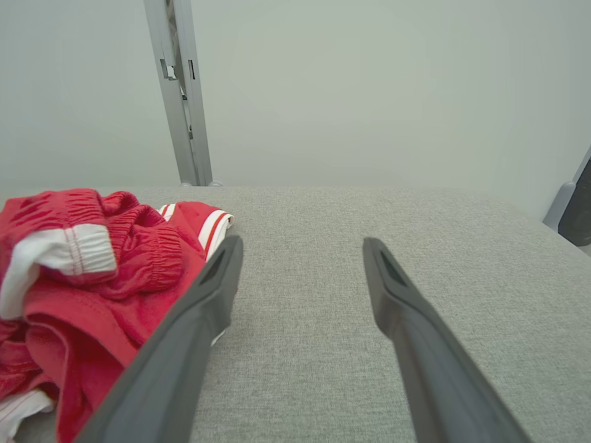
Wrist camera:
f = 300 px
Q1. Check: pixel [532, 92] nearer than 48 inches to camera? Return a boolean.
A1. True

Q2. Ranking pixel [293, 397] and pixel [239, 174] by distance from the camera, which comes out farther?
A2. pixel [239, 174]

Q3. what depth is pixel [60, 338] at
Use inches.
A3. 5.3

Q4. How far away does pixel [409, 42] sit from the point where this was shot? Use inches.
A4. 23.5

Q5. Please give distance of pixel [239, 174] from pixel [409, 42]. Use inches.
A5. 17.8

